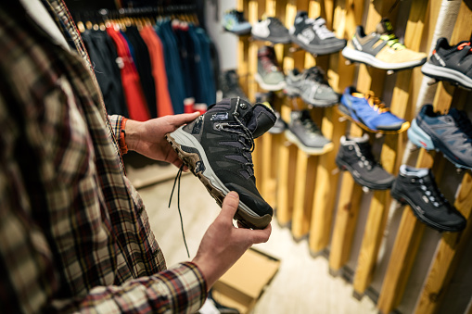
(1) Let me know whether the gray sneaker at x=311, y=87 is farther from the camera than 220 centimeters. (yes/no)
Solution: no
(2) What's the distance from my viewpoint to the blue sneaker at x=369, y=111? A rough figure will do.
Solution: about 128 centimeters
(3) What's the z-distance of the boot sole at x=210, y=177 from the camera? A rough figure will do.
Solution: about 87 centimeters
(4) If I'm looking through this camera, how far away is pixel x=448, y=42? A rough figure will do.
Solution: about 108 centimeters
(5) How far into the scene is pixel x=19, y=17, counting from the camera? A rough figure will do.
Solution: about 54 centimeters
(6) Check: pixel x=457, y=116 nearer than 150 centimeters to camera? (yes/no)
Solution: yes
